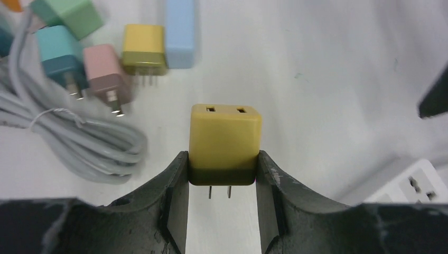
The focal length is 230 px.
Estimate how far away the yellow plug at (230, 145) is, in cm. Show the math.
Actual span ≈ 3.9 cm
Opposite edges: (190, 143), (259, 147)
Apparent span = √((259 − 190)² + (147 − 143)²) = 69 px
Distance from the camera = focal length × actual span / apparent span = 230 × 3.9 / 69 = 13.0 cm
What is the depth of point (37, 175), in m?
0.208
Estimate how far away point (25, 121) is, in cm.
18.6
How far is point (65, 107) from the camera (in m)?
0.224
